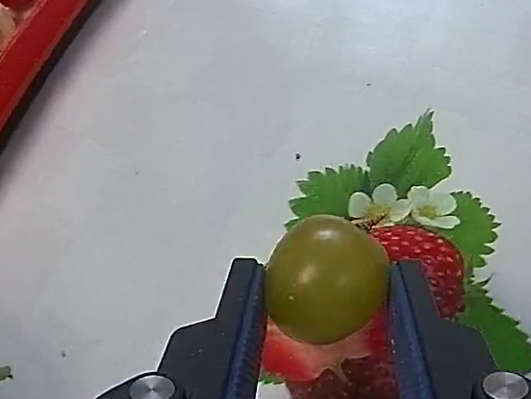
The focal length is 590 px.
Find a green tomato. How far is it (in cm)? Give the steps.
Position in the image: (325, 276)
Endpoints: (278, 326), (369, 235)
Apparent size = sqrt((369 - 278)^2 + (326 - 235)^2) = 129 px
Actual size: about 2.7 cm
Distance = focal length * actual size / apparent size = 590 * 2.7 / 129 = 12.3 cm
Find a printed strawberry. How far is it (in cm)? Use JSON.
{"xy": [448, 267], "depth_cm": 14.6}
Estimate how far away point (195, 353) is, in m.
0.089
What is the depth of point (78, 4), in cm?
24.4
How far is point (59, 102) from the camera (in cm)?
22.9
